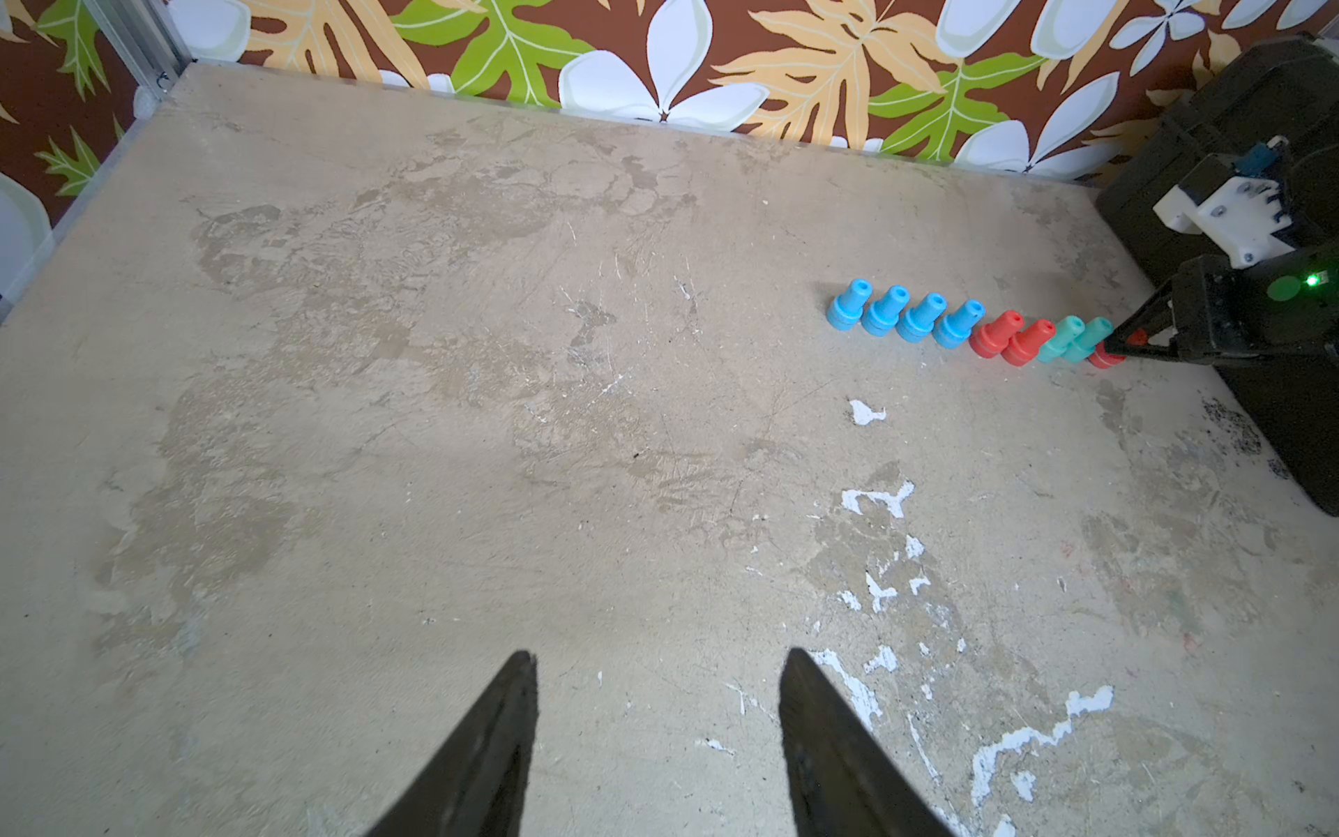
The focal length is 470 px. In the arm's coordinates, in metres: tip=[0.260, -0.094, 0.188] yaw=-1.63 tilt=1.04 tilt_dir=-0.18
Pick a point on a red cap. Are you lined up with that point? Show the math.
Red cap: at (992, 335)
Spot straight below the gripper: (598, 706)
Gap right in the picture ≈ 0.320 m
Gap up in the picture ≈ 0.258 m
Picture right, in the arm's axes = (cos(yaw), sin(yaw)) = (cos(-1.63), sin(-1.63)) = (-0.059, -0.998)
Picture up, in the arm's axes = (-sin(yaw), cos(yaw)) = (0.998, -0.059)
Move = gap right × picture right + gap up × picture up = 0.320 × (-0.059, -0.998) + 0.258 × (0.998, -0.059) = (0.239, -0.335) m
Target = tip + move = (0.260, -0.094) + (0.239, -0.335) = (0.499, -0.429) m
Distance to move = √(0.239² + (-0.335)²) = 0.412 m
Lined up (within 0.02 m)? 0.412 ≥ 0.02, so no
